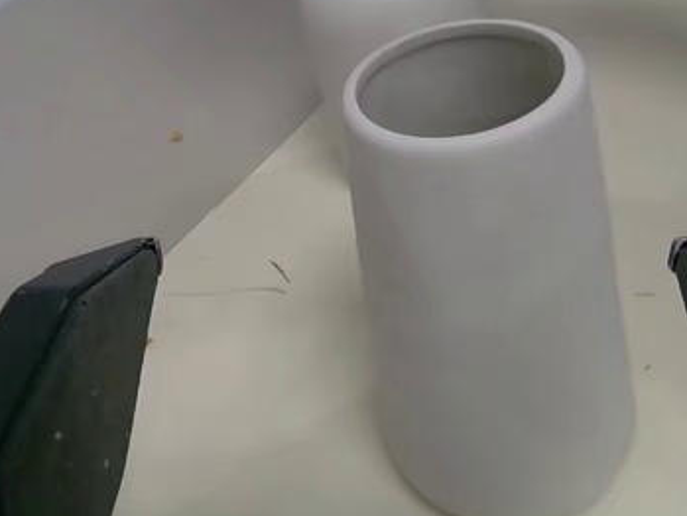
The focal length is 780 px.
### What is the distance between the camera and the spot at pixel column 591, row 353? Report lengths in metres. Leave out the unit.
0.218

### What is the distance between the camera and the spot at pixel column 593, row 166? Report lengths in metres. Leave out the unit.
0.189

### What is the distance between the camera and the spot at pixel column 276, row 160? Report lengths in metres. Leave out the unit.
0.419

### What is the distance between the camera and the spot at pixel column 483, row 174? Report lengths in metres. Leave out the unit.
0.169

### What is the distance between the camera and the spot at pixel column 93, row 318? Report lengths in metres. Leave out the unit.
0.080

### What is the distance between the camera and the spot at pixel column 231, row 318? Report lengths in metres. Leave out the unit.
0.340

